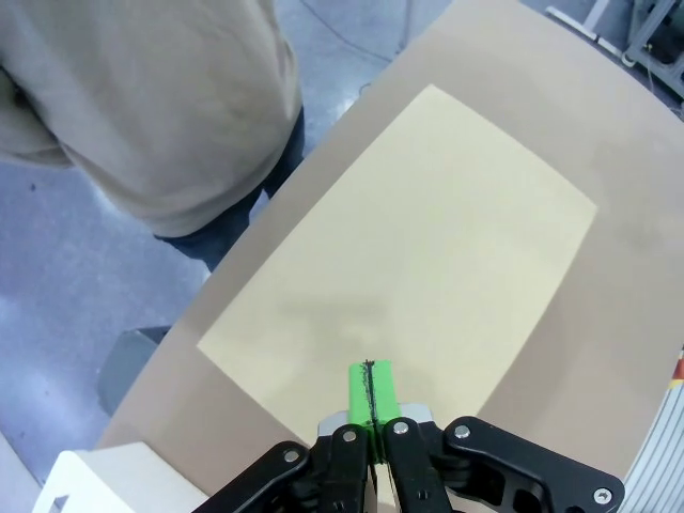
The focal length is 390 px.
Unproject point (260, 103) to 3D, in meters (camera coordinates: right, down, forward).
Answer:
(-0.104, -0.202, 0.457)

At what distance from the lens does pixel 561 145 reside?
47.6 cm

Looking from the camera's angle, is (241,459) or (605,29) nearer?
(241,459)

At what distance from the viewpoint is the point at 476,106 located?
0.491 m

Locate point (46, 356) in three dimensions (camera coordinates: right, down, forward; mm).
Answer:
(-1361, 431, 1382)

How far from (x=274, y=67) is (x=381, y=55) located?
1335 mm

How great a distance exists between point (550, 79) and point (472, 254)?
40.5 centimetres

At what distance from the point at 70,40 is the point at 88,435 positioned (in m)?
1.649

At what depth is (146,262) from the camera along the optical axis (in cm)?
145.8

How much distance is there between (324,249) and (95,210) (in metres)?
1.664

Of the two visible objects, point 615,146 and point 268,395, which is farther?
point 615,146

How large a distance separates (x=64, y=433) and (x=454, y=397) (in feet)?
5.877

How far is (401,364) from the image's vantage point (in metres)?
0.296

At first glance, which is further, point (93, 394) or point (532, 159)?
point (93, 394)

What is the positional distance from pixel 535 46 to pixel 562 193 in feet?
1.218

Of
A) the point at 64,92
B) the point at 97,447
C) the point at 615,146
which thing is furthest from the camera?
the point at 615,146

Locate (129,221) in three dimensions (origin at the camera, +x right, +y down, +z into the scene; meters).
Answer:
(-0.918, -0.177, 1.503)

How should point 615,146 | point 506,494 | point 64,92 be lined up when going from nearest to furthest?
1. point 506,494
2. point 64,92
3. point 615,146

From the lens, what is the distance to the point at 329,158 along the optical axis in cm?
47.4

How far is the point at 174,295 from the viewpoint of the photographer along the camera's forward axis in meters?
1.420

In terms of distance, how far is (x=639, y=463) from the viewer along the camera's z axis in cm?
46.8

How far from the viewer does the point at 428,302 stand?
308 mm

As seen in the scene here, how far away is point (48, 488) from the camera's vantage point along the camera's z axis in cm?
25.4
